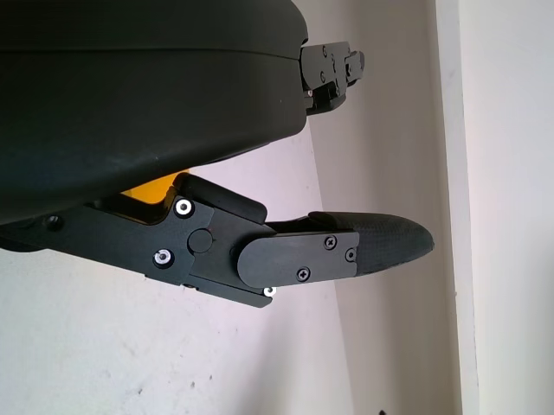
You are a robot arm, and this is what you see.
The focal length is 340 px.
How long would a straight line from the spot at (369,329) to the spot at (447,248) be, in centimeters?
21.3 cm
Please compute the straight-line distance between the spot at (340,323) and the spot at (518,29). Use centimeters.
52.3 cm
Could you estimate how far the spot at (533,130) is from the camera, in centimeters?
46.6 cm
